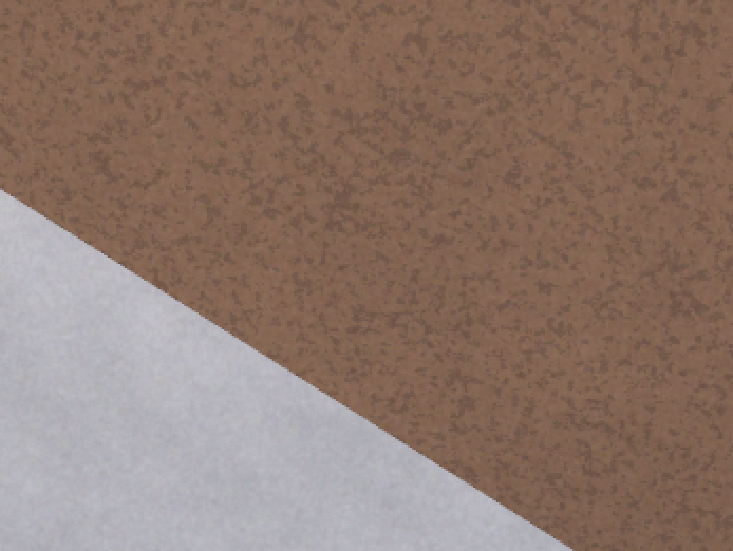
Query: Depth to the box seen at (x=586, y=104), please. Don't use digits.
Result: nineteen centimetres
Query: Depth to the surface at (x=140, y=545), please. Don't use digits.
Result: thirty-eight centimetres
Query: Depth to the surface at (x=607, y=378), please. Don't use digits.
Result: twenty-two centimetres
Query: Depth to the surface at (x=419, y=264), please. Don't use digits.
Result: twenty-two centimetres
